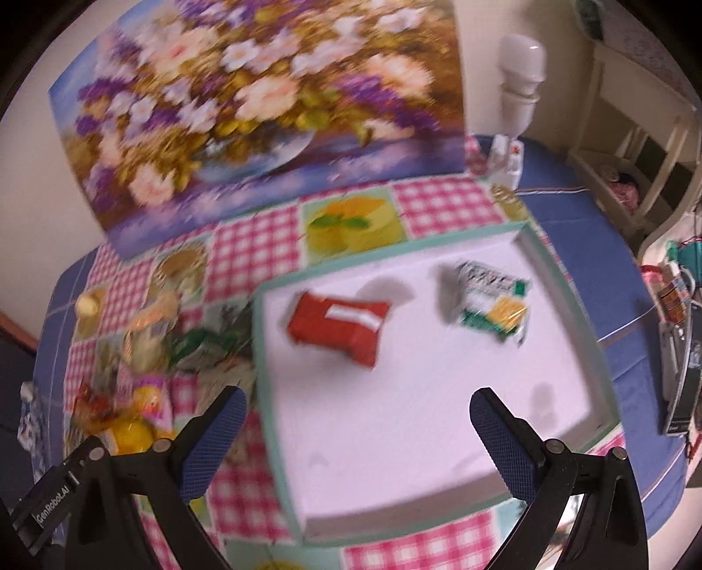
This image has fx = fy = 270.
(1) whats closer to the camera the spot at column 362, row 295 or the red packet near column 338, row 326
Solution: The red packet near column 338, row 326
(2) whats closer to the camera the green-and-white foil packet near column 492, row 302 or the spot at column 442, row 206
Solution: The green-and-white foil packet near column 492, row 302
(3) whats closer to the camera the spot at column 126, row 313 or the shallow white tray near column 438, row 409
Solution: The shallow white tray near column 438, row 409
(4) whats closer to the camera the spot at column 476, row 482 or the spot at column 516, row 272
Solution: The spot at column 476, row 482
